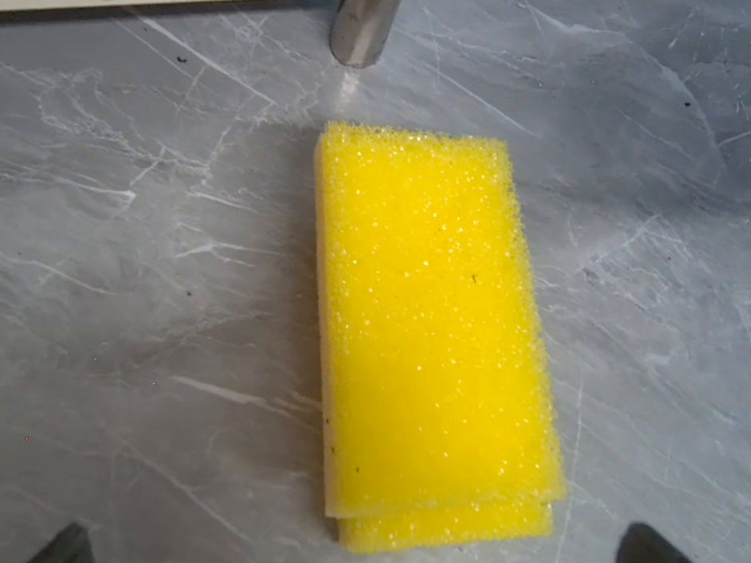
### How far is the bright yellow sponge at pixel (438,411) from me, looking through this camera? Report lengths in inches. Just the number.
6.1

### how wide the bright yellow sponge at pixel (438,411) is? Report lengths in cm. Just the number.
7.1

